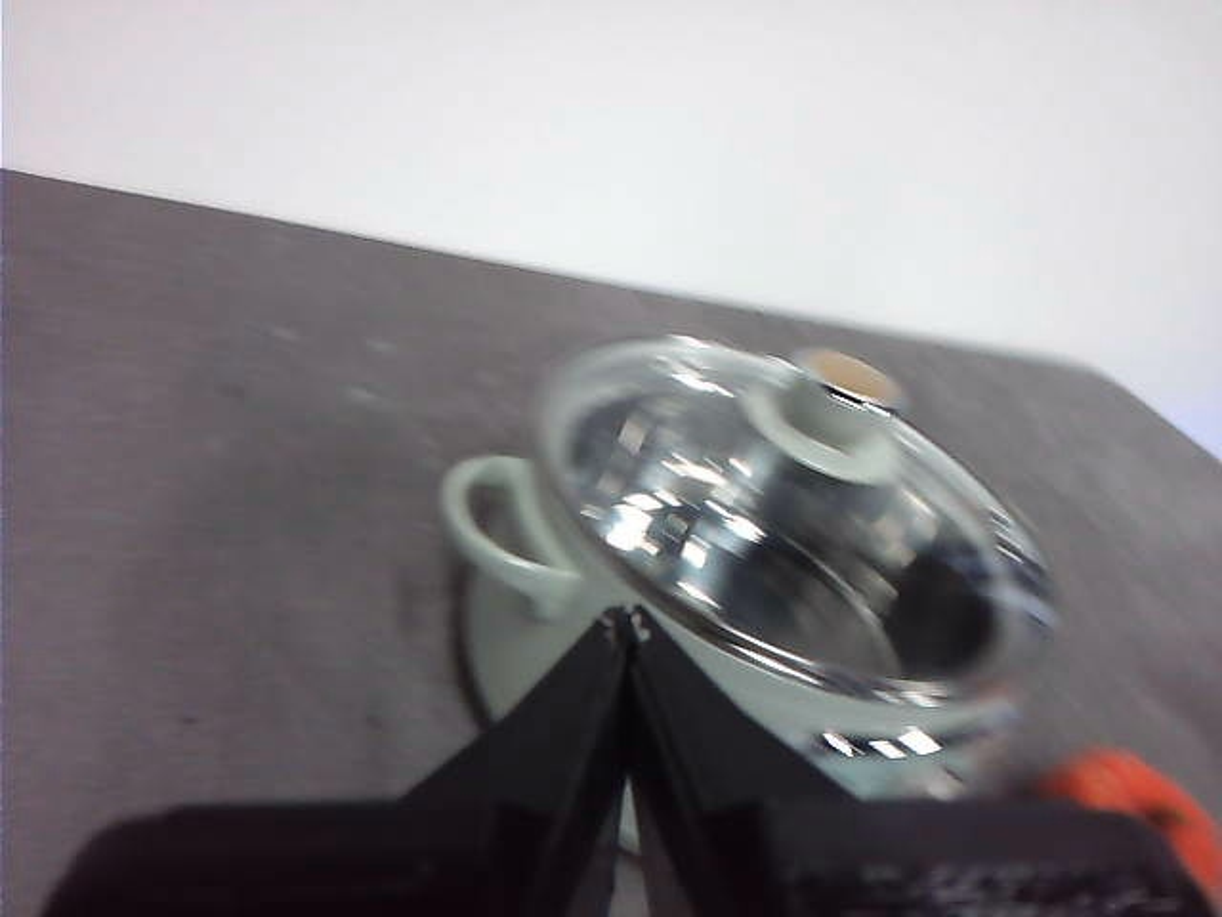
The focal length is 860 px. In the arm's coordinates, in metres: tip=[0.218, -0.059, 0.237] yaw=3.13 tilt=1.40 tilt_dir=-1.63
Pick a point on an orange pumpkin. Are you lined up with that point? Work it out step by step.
Orange pumpkin: at (1104, 778)
Going straight down, the gripper lands: below the picture
Error right in the picture ≈ 0.307 m
Error up in the picture ≈ 0.192 m
Picture right, in the arm's axes = (cos(yaw), sin(yaw)) = (cos(3.13), sin(3.13)) = (-1.000, 0.012)
Picture up, in the arm's axes = (-sin(yaw), cos(yaw)) = (-0.012, -1.000)
Move = error right × picture right + error up × picture up = 0.307 × (-1.000, 0.012) + 0.192 × (-0.012, -1.000) = (-0.309, -0.188) m
Target = tip + move = (0.218, -0.059) + (-0.309, -0.188) = (-0.091, -0.247) m
Distance to move = √((-0.309)² + (-0.188)²) = 0.362 m
Lined up (within 0.02 m)? 0.362 ≥ 0.02, so no
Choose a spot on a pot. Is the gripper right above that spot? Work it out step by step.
Pot: at (860, 593)
Going straight down, the gripper lands: below the picture
Error right in the picture ≈ 0.187 m
Error up in the picture ≈ 0.272 m
Picture right, in the arm's axes = (cos(yaw), sin(yaw)) = (cos(3.13), sin(3.13)) = (-1.000, 0.012)
Picture up, in the arm's axes = (-sin(yaw), cos(yaw)) = (-0.012, -1.000)
Move = error right × picture right + error up × picture up = 0.187 × (-1.000, 0.012) + 0.272 × (-0.012, -1.000) = (-0.190, -0.270) m
Target = tip + move = (0.218, -0.059) + (-0.190, -0.270) = (0.028, -0.329) m
Distance to move = √((-0.190)² + (-0.270)²) = 0.330 m
Lined up (within 0.02 m)? 0.330 ≥ 0.02, so no
